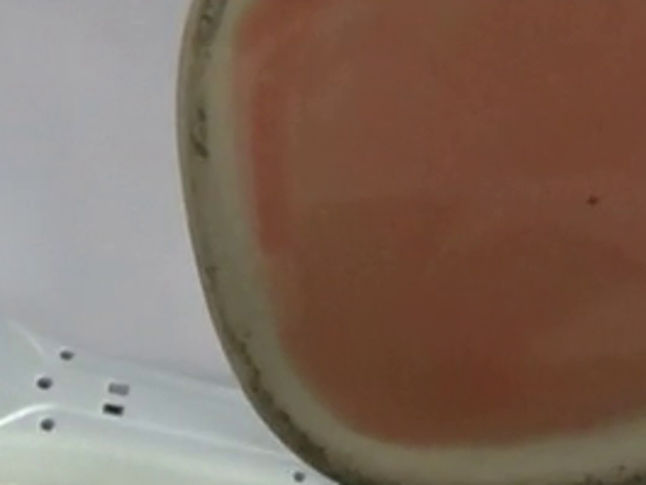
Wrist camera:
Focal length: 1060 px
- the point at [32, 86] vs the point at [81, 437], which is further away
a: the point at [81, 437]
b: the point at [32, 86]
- b
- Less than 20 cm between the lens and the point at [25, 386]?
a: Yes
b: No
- b
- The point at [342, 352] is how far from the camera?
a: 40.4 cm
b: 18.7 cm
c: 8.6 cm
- c
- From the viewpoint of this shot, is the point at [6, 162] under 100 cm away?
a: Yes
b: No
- a
